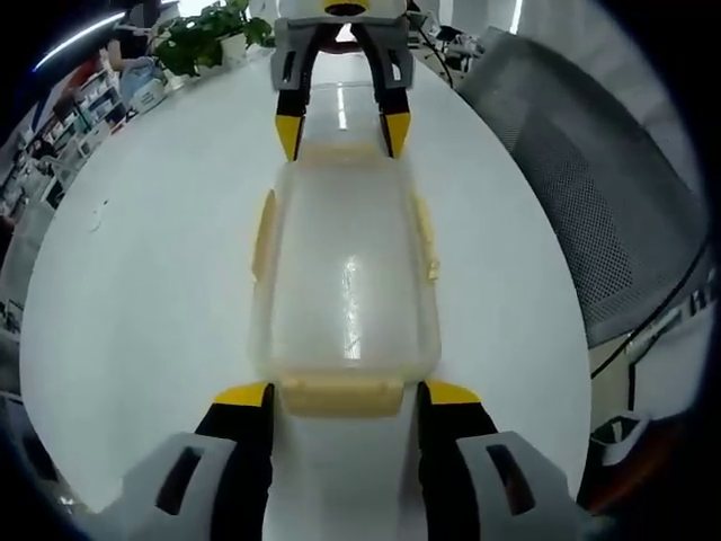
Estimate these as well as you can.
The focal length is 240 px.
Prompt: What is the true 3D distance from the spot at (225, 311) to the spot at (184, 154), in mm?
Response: 248 mm

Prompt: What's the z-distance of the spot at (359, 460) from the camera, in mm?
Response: 105 mm

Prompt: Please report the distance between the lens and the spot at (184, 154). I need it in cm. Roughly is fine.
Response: 23 cm

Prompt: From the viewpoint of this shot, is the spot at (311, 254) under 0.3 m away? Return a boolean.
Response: true

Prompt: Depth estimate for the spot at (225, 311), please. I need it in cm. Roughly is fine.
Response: 14 cm

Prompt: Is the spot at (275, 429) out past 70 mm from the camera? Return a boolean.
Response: true

